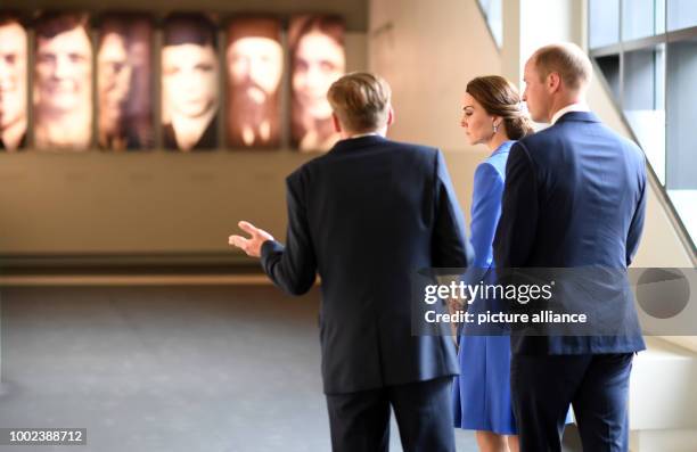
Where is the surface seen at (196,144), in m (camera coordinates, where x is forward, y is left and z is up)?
(31.83, 2.30, 1.24)

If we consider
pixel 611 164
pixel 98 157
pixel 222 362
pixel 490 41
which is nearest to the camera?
pixel 611 164

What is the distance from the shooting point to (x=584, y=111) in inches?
259

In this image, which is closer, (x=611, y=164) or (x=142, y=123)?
(x=611, y=164)

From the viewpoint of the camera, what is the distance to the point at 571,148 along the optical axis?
6.44 metres

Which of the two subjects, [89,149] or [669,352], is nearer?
[669,352]

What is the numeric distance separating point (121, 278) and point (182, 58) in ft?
14.9

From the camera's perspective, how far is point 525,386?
643cm

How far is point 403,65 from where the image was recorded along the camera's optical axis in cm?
2864

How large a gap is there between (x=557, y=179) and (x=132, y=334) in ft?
43.8

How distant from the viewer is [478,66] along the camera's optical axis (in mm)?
21875

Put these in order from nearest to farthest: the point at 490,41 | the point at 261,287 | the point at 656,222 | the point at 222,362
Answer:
1. the point at 656,222
2. the point at 222,362
3. the point at 490,41
4. the point at 261,287

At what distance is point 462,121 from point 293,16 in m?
24.8

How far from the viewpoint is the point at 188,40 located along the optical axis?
31.9 meters

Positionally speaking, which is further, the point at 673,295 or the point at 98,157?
the point at 98,157

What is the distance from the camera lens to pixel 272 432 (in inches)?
480

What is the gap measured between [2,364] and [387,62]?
14954 millimetres

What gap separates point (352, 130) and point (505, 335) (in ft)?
5.31

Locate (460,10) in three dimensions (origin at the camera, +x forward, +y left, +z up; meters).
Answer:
(23.50, -1.25, 2.40)

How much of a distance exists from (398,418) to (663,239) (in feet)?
24.2

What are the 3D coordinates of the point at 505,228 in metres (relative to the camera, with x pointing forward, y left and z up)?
(6.40, -0.48, -0.01)

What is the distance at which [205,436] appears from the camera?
12.0m

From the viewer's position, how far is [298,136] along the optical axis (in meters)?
32.0
